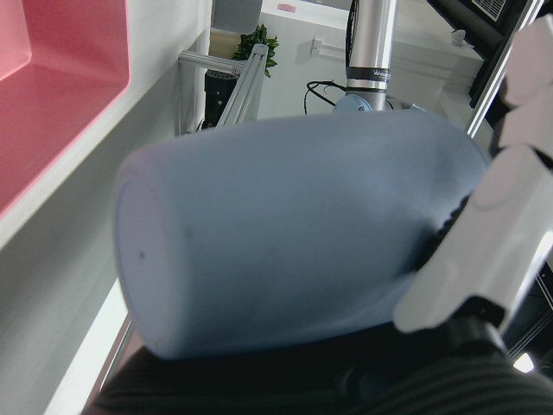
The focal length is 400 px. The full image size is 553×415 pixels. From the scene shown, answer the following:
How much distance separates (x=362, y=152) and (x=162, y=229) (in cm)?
5.1

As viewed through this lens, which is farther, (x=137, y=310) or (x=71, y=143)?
(x=71, y=143)

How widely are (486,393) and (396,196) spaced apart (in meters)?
0.045

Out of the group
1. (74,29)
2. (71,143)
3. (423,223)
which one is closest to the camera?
(423,223)

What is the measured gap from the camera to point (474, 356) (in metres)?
0.075

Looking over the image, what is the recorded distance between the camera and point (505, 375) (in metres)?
0.070

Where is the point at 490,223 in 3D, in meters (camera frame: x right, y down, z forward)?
(0.044, 0.003, 0.083)

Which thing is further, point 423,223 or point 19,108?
point 19,108

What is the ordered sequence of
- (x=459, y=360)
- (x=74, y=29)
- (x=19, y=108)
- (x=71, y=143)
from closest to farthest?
(x=459, y=360) < (x=71, y=143) < (x=19, y=108) < (x=74, y=29)

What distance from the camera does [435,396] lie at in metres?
0.071

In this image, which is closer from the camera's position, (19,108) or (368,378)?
(368,378)

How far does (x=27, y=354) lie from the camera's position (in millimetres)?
516

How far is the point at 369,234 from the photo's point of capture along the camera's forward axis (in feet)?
0.305

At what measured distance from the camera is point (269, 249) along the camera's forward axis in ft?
0.314

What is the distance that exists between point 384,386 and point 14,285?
50.6cm

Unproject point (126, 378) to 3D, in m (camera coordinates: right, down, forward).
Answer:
(-0.033, 0.037, 0.088)

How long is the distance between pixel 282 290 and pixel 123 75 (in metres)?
0.419

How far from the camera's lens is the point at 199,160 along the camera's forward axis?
102 millimetres

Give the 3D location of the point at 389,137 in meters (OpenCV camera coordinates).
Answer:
(0.030, -0.020, 0.108)

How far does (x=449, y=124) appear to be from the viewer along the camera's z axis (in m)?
0.117

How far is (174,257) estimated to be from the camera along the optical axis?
0.267 ft

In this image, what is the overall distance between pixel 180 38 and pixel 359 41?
41.7 centimetres

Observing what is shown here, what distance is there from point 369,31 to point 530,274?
0.738m
